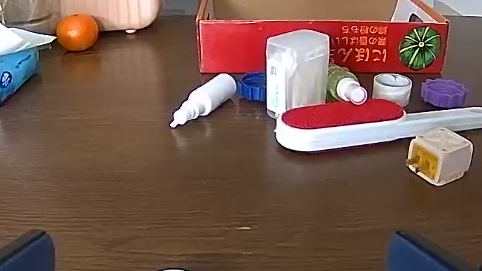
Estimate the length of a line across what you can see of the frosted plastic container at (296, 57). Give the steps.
True size ≈ 6.2 cm
Edge pixels: (266, 73), (327, 73)
Apparent size = 327 - 266 = 61 px
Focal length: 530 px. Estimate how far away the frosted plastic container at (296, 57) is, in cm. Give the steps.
Distance = focal length · true size / apparent size = 530 · 6.2 / 61 = 53.9 cm
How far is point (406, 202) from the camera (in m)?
0.391
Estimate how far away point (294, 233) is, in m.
0.363
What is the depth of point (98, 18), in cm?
81.7
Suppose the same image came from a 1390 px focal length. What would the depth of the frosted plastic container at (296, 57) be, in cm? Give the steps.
Distance = focal length · true size / apparent size = 1390 · 6.2 / 61 = 141.3 cm
